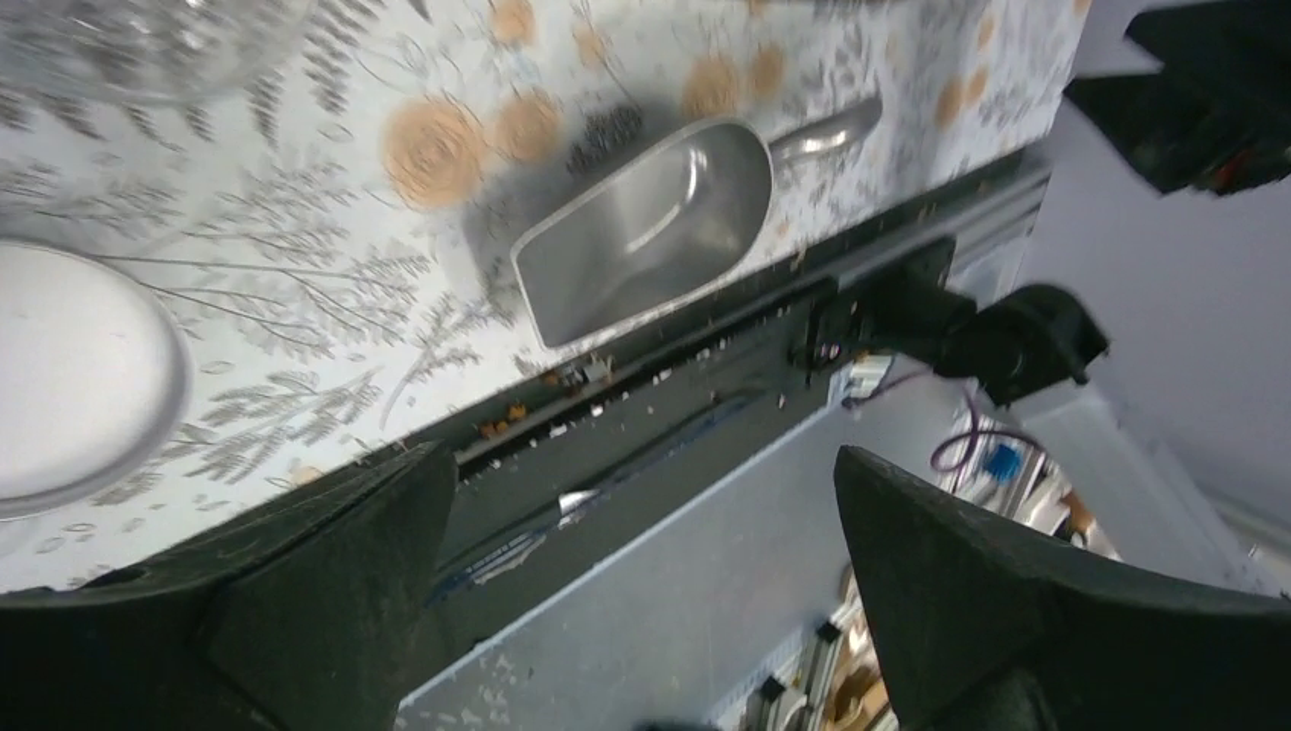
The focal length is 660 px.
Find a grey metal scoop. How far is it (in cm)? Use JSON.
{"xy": [647, 236], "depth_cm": 33.4}
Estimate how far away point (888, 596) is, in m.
0.113
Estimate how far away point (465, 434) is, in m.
0.330
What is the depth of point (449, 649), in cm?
36.1
